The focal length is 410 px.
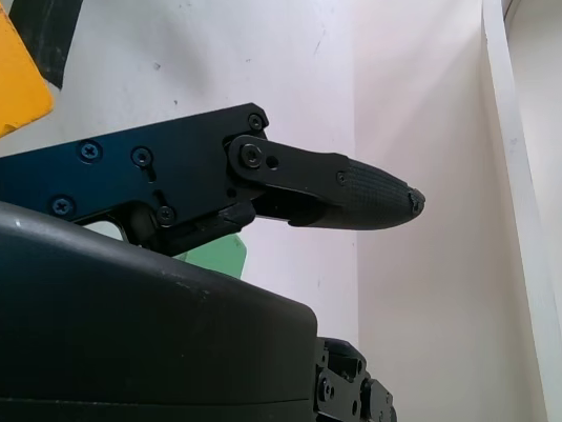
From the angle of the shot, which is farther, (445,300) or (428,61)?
(428,61)

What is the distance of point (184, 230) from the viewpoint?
0.086m

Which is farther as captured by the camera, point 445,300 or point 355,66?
point 355,66

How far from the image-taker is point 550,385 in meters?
0.492

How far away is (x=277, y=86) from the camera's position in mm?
442

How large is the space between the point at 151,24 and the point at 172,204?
0.222 m

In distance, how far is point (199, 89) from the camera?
12.00 inches

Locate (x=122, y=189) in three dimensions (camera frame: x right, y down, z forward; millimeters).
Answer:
(-30, -4, 78)

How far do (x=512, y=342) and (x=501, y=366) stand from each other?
1.47 inches

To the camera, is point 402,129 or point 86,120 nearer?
point 86,120

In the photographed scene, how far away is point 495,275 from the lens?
617 mm

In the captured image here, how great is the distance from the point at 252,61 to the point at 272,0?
0.358 ft

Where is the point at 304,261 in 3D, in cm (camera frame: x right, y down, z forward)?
(2.5, 5.6, 45.7)

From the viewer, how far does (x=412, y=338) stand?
2.036ft

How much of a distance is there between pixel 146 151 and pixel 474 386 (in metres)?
0.635

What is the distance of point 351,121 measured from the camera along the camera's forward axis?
72.9 cm

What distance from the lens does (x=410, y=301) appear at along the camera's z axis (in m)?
0.638

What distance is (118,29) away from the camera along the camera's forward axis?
23.3cm

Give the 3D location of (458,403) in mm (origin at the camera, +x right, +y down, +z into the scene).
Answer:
(250, 270, 577)

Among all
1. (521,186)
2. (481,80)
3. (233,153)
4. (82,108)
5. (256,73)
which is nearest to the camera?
(233,153)

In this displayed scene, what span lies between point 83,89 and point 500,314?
61.1 centimetres

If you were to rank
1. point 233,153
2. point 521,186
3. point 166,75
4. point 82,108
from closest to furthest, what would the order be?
point 233,153
point 82,108
point 166,75
point 521,186

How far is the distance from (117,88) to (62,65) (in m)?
0.036
